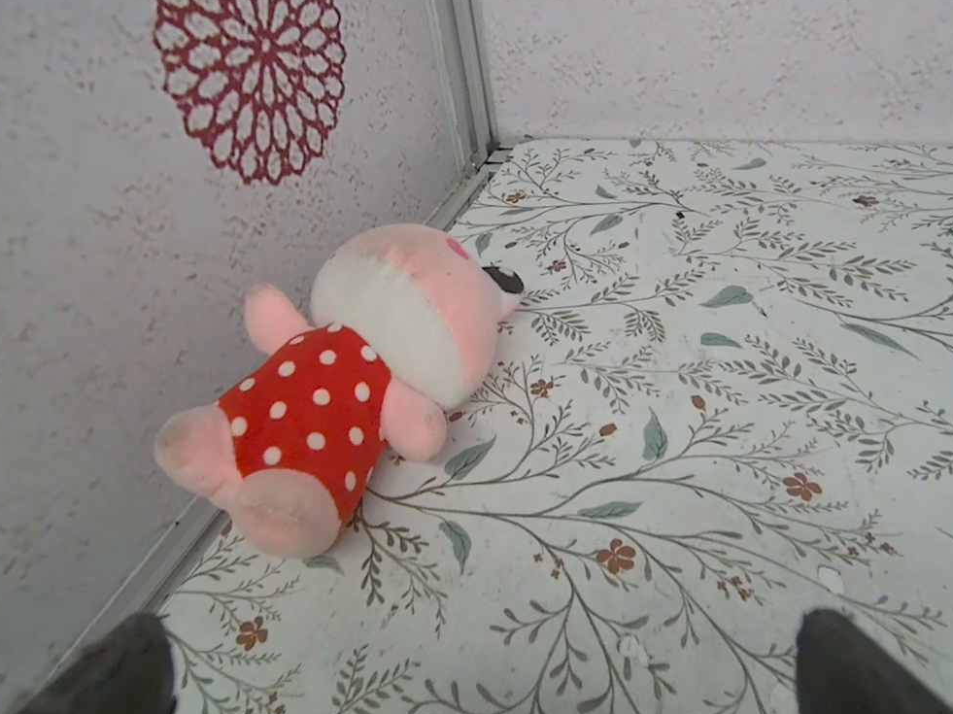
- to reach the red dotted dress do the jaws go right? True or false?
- false
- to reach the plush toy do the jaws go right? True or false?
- false
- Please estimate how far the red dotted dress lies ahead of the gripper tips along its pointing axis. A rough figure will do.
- 0.18m
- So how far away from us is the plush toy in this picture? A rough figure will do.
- 0.31m
